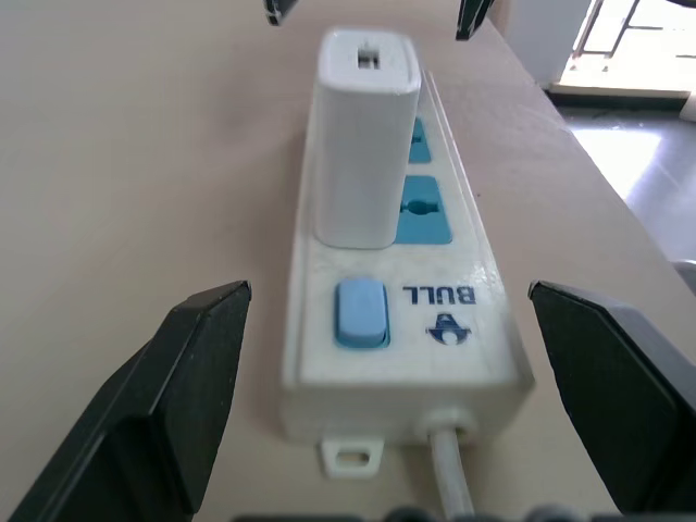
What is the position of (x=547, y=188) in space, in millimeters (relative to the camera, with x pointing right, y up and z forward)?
(95, 35, 204)

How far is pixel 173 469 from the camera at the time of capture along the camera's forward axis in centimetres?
6.4

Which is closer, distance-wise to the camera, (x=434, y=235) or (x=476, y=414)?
(x=476, y=414)

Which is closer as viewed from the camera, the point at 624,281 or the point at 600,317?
the point at 600,317

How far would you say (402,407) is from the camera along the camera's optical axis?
0.102 meters

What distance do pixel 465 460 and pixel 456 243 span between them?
60 mm

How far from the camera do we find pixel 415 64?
0.330 feet

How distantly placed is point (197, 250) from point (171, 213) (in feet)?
0.087

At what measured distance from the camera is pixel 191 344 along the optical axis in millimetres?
71

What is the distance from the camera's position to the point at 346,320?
10.1 centimetres

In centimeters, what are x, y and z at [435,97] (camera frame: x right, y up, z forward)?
(3.9, 7.4, 19.2)

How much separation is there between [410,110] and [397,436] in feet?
0.267

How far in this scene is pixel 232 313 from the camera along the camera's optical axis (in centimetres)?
9.4

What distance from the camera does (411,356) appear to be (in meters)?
0.098

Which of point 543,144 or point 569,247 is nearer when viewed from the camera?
point 569,247

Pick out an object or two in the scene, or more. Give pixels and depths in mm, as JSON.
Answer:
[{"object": "switch", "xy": [359, 312], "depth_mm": 103}]

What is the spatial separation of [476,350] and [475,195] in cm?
11.4

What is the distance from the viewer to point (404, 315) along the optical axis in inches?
4.17
